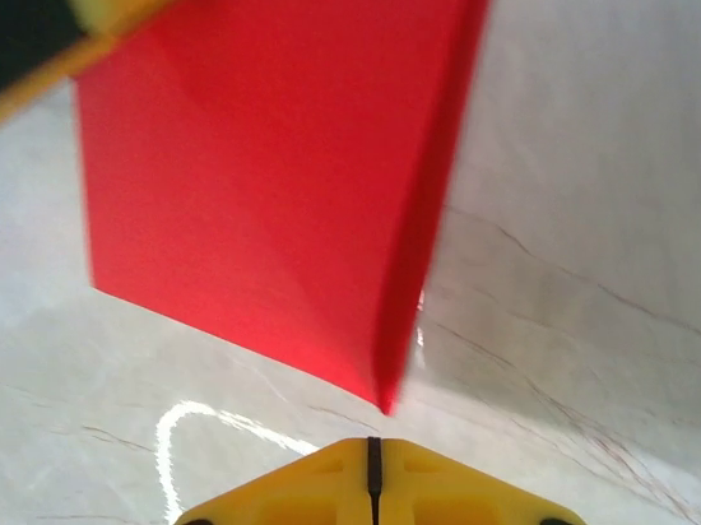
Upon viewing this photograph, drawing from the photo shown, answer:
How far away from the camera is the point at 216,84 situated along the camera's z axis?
0.11m

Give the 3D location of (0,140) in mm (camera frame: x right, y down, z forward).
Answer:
(-96, -34, 141)

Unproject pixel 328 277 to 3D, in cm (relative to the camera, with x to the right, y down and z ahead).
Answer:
(-0.5, 0.3, 11.1)

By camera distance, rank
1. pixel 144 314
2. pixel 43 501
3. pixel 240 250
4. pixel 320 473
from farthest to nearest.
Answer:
pixel 43 501, pixel 144 314, pixel 240 250, pixel 320 473

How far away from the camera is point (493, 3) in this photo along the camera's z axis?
8.0cm

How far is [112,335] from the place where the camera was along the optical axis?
0.15 meters

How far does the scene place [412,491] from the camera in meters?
0.07

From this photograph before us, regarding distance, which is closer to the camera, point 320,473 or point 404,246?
point 320,473

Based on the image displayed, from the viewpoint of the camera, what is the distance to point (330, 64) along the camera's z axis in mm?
94

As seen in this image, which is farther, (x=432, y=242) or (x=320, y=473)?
(x=432, y=242)

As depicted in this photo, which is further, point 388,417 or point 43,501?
point 43,501

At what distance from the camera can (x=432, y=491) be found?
69mm

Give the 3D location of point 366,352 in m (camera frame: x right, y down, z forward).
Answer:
(0.004, 0.020, 0.113)

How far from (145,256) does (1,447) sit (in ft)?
0.45

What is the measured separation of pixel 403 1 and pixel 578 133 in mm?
37

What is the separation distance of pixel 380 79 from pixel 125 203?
2.97 inches

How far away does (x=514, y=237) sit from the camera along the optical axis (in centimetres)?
9.1

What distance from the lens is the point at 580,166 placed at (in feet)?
0.27

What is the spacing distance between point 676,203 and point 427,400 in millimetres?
62

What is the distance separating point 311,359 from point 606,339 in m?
0.07

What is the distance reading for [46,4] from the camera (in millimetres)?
65

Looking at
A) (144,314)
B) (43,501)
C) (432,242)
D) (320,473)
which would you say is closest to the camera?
(320,473)
